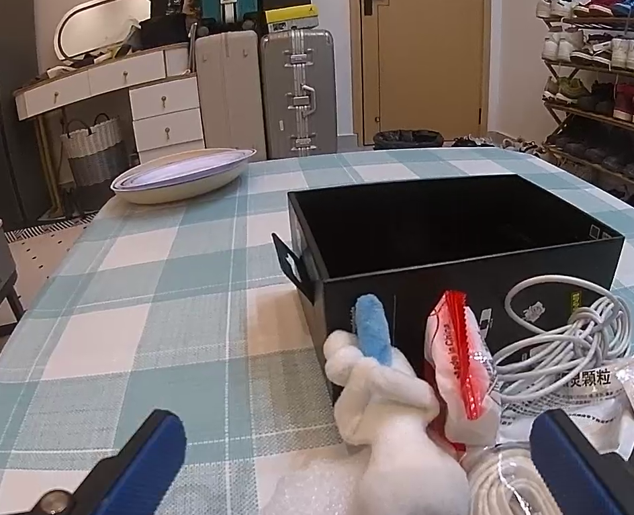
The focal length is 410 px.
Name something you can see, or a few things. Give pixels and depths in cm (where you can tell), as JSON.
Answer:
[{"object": "white plush toy", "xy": [403, 451], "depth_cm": 12.4}, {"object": "black box", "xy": [457, 250]}]

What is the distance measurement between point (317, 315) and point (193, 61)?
193.9 cm

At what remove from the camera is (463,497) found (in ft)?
0.358

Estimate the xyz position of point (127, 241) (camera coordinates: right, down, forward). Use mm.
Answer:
(-204, -20, 411)

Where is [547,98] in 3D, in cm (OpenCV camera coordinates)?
(103.7, -76.6, 159.8)

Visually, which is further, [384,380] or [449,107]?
[449,107]

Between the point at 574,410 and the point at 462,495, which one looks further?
the point at 574,410

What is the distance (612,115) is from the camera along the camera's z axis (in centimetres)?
127.2

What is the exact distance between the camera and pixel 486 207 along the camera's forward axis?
0.969ft

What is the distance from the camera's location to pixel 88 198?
1.934 metres

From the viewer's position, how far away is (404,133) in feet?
5.020

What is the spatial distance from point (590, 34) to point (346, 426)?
193.0cm

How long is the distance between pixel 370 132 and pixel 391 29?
0.687 meters

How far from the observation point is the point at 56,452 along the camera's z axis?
173 mm

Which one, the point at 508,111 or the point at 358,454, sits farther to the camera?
the point at 508,111

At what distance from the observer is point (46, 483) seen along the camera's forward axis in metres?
0.155

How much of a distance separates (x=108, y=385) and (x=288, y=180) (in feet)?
1.255

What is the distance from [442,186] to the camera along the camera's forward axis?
11.15 inches
